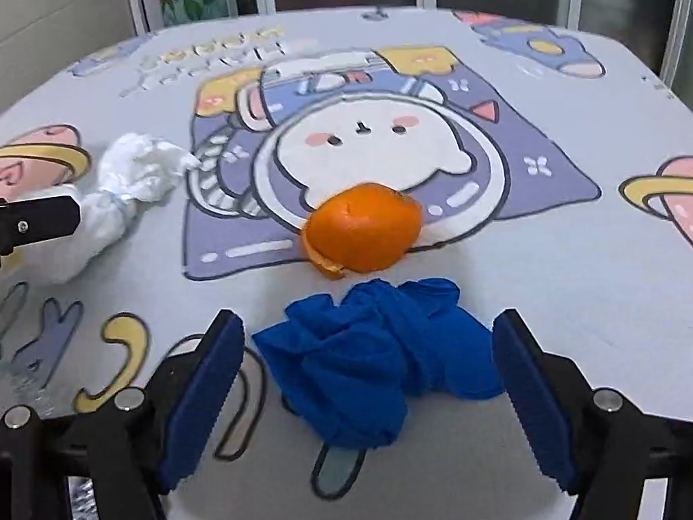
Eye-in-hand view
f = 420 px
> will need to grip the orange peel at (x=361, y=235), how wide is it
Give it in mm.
roughly 58mm
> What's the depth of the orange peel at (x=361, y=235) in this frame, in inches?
roughly 7.3in
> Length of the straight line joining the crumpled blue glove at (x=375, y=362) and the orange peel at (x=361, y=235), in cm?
roughly 7.0cm
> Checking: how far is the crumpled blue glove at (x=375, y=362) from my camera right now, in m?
roughly 0.127m
